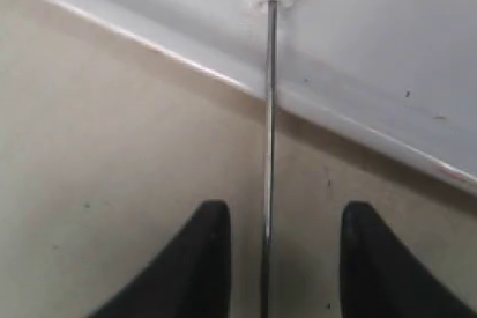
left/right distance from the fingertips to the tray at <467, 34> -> Right 54 mm
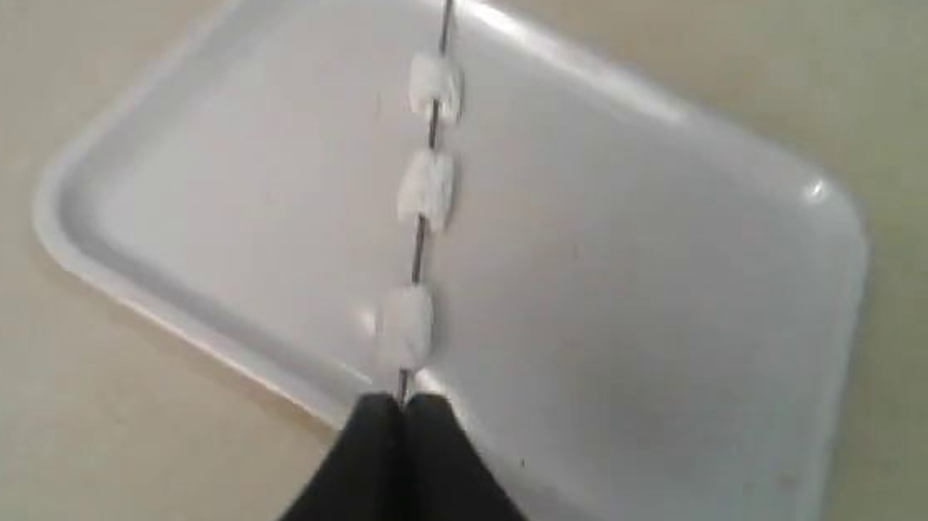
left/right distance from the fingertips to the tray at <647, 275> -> Right 90 mm
